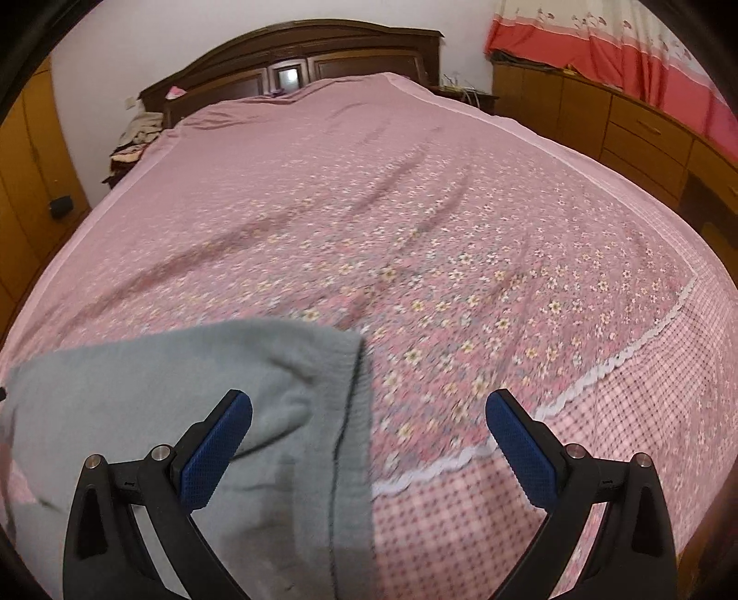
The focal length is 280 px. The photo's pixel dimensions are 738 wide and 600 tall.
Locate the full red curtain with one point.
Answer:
[623, 51]

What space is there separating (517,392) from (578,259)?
0.167 meters

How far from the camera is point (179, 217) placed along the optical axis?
0.327 metres

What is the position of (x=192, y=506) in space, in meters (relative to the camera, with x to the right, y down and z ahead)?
(-0.047, 0.053, 0.051)

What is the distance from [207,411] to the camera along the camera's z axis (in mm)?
151

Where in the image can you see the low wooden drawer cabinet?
(600,120)

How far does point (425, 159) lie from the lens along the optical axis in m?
0.349

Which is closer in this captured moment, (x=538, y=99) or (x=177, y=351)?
(x=177, y=351)

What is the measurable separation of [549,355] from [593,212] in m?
0.265

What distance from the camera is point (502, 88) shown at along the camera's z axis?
56.27 inches

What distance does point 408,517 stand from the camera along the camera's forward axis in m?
0.111

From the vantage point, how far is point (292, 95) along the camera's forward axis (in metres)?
1.189

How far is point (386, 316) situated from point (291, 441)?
3.91 inches

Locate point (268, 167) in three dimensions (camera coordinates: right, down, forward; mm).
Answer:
(-167, -242, 415)

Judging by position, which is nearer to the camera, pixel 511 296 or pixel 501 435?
pixel 501 435

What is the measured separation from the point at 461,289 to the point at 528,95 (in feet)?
6.567

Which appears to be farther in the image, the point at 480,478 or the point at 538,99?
the point at 538,99

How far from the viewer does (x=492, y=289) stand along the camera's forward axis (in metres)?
0.195

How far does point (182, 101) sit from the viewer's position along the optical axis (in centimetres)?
119.0
